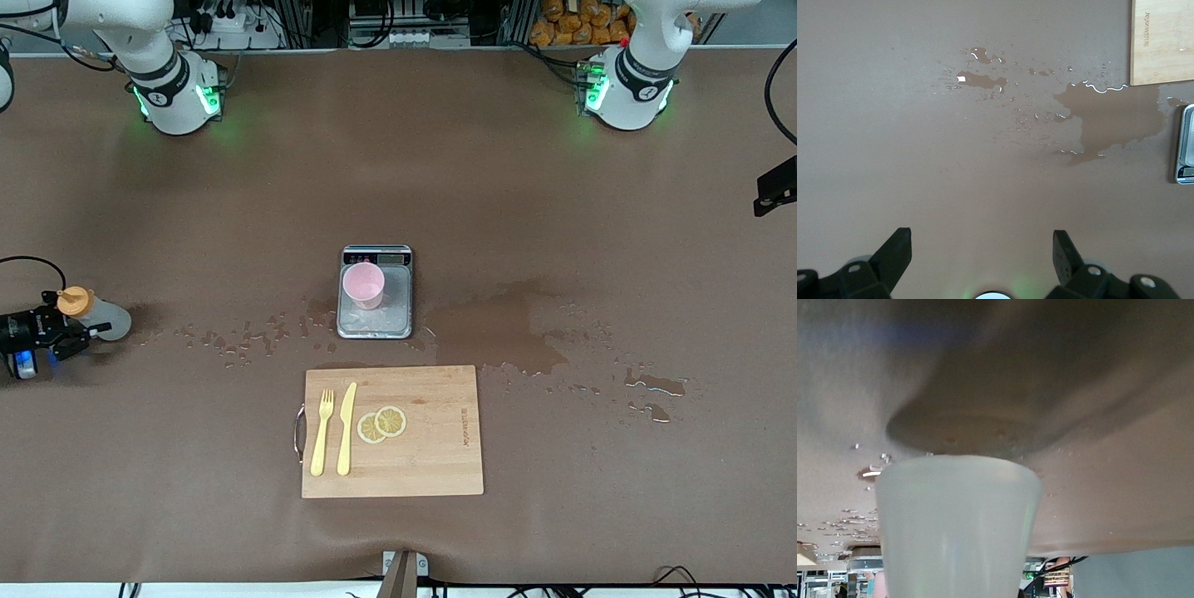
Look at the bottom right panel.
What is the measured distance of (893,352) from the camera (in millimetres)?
90

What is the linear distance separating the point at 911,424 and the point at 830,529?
29.5 centimetres

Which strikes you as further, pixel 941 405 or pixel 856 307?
pixel 941 405

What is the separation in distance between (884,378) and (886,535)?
0.07 m

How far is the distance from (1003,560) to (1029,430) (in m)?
0.05

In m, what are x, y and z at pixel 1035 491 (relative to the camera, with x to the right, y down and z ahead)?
(0.016, 0.018, 0.145)

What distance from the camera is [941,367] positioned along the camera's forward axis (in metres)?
0.10

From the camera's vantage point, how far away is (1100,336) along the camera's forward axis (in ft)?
0.29

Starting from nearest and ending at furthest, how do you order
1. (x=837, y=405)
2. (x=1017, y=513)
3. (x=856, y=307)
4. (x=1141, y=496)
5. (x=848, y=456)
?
(x=856, y=307), (x=837, y=405), (x=1017, y=513), (x=848, y=456), (x=1141, y=496)

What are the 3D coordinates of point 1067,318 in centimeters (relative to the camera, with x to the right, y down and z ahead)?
(1.6, -2.9, 8.3)

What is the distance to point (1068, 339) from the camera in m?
0.09

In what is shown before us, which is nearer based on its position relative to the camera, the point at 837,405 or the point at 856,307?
the point at 856,307

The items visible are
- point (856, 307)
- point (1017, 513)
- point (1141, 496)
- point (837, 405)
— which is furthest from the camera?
point (1141, 496)

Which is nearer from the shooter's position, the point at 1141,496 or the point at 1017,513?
the point at 1017,513

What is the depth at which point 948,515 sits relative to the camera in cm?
12.3

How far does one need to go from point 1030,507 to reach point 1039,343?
0.07m

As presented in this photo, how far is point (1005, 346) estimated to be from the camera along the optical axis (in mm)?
91

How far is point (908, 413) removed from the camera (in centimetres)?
12.3

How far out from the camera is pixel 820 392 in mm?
105

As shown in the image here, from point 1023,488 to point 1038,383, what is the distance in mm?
44

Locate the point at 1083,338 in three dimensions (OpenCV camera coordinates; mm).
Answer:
(21, -27, 90)

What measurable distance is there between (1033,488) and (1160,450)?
0.07 meters

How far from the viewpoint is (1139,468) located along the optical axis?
20.4cm
